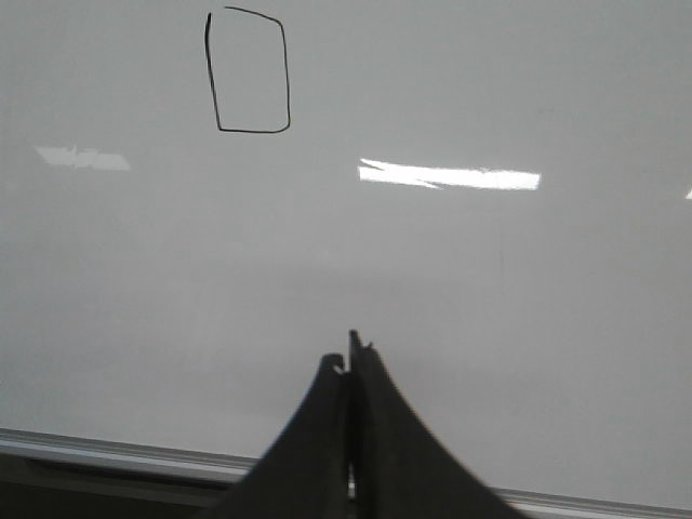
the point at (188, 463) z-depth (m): 0.38
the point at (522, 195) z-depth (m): 0.34
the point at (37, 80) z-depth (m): 0.38
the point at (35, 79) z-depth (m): 0.38
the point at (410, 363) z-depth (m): 0.36
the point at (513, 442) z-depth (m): 0.36
